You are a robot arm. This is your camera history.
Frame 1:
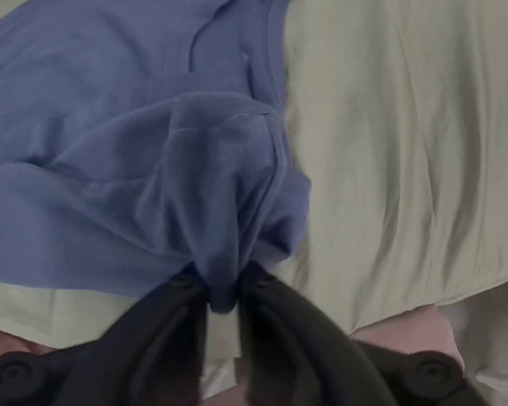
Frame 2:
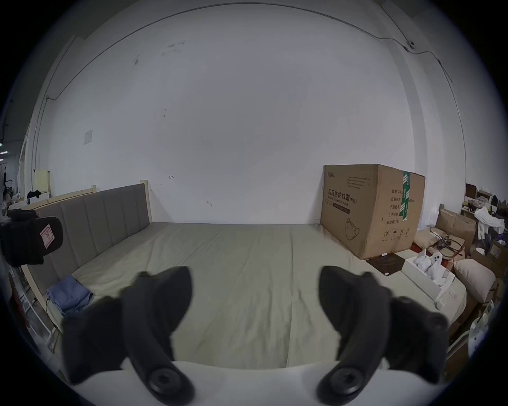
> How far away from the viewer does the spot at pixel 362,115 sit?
99.8 cm.
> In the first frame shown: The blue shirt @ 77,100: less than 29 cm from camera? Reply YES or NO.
YES.
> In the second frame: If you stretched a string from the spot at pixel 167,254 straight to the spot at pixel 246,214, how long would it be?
67.6 cm.
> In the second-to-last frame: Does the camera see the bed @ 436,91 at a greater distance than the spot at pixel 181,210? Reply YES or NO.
YES.
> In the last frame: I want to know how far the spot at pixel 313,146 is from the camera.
109.0 cm.
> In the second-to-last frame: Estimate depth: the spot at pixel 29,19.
22.1 cm.
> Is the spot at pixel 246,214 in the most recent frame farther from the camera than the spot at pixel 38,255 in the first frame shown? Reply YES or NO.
YES.
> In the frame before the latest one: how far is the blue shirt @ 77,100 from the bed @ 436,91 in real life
26.6 cm.
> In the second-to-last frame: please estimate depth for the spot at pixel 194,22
18.2 cm.
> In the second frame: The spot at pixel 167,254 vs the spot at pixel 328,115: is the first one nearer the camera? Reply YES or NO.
YES.
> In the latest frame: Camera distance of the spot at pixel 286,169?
113.3 cm.
